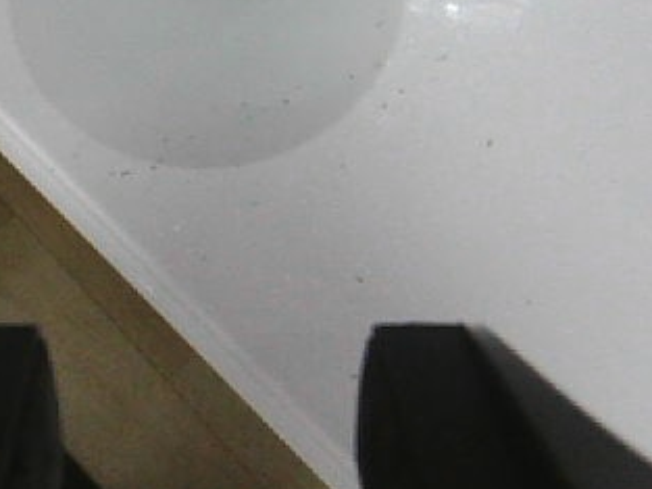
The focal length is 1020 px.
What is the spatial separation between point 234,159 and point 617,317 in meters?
0.12

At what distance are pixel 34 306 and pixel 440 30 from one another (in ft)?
2.72

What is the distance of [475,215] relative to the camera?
333 millimetres

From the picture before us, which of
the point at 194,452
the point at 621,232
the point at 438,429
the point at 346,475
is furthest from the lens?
the point at 194,452

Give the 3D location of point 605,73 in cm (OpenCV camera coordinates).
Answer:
(9.0, -5.6, 34.8)

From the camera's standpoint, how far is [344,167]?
0.33m

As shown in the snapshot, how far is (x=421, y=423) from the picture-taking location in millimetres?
99

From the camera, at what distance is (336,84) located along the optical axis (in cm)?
34.0

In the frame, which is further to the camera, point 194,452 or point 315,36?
point 194,452

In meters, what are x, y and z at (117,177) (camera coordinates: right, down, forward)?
(-0.067, -0.021, 0.326)

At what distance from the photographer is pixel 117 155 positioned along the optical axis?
1.074ft

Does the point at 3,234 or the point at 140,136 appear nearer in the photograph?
the point at 140,136

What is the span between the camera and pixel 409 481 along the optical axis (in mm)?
95

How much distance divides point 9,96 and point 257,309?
0.11 m

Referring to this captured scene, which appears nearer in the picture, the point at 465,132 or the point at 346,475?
the point at 346,475

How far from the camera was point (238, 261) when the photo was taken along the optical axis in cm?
32.3

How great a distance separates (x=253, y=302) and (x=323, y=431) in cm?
4.3

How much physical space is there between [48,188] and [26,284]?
0.81 m

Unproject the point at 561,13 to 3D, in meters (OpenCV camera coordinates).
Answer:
(0.078, -0.078, 0.352)

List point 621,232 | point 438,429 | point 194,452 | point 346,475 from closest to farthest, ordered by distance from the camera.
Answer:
1. point 438,429
2. point 346,475
3. point 621,232
4. point 194,452

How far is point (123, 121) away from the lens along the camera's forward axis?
330mm

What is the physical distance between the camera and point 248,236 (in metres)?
0.33

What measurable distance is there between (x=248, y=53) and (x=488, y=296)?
10.9cm
